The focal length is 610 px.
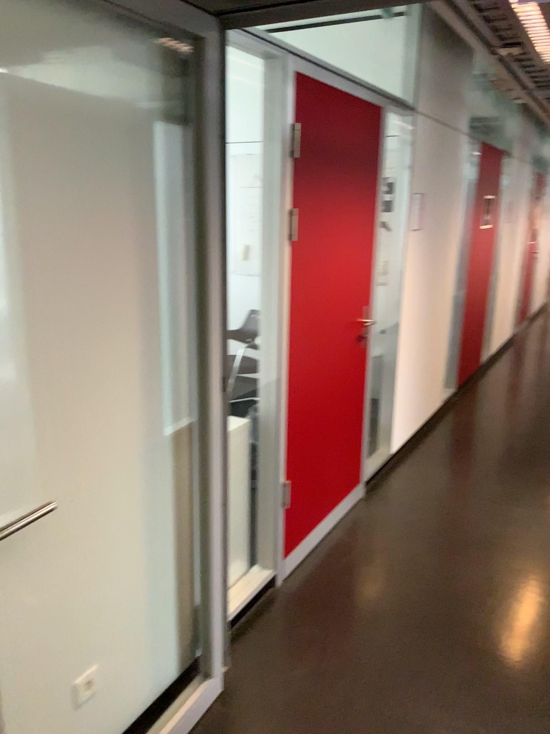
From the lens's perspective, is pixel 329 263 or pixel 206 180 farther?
pixel 329 263

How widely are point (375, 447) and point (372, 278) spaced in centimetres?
100

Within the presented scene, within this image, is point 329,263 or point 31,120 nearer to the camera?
point 31,120

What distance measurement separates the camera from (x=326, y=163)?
2535mm

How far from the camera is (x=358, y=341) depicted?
3270 mm

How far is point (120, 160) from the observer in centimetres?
156

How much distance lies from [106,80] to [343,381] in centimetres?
209

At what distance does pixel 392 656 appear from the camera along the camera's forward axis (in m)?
2.28

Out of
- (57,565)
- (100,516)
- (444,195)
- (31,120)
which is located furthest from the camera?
(444,195)

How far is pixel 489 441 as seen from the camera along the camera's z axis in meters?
4.33

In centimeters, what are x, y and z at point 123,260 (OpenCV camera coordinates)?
(-40, -26, 161)

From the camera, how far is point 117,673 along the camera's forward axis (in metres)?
1.83

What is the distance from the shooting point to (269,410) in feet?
8.07

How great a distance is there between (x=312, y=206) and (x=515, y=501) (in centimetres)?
210

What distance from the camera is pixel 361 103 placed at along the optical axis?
2771mm

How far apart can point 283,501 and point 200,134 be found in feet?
5.18

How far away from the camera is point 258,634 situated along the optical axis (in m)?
2.38

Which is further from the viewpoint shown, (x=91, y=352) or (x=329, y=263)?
(x=329, y=263)

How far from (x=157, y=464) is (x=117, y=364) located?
359mm

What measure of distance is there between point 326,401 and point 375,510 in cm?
83

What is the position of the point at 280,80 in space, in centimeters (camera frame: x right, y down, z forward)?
(2, -100, 220)

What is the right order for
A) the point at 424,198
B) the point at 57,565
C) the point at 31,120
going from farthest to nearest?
the point at 424,198
the point at 57,565
the point at 31,120

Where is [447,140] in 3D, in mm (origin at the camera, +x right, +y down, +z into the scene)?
(1267, -1598, 4477)
